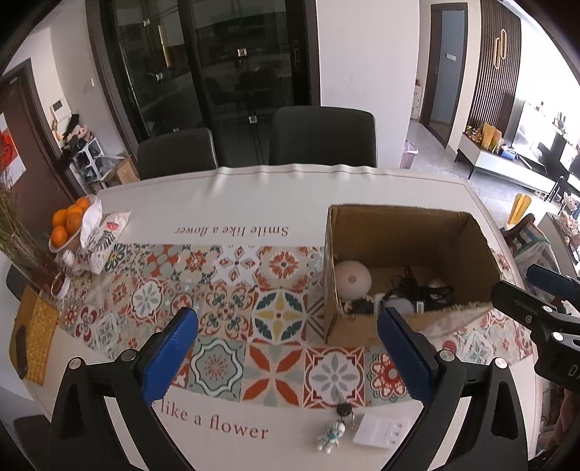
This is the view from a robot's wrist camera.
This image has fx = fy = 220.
1. Is the spot at pixel (323, 158) nearer to the camera than the spot at pixel (159, 317), or the other way round? Answer in JSON.
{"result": "spot at pixel (159, 317)"}
2. Give me the range from the camera to the spot at pixel (332, 151). Answer in meters. Answer in JSON.
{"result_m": 0.722}
3. Determine whether the spot at pixel (209, 165) is positioned farther from the camera than the spot at pixel (302, 253). Answer in JSON.
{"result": true}
4. Distance from the spot at pixel (302, 253) to the spot at pixel (419, 256) in meters? Answer in JSON.
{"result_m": 0.218}
5. What is the distance between the camera and the spot at pixel (419, 256) in meters? Answer in JSON.
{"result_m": 0.340}
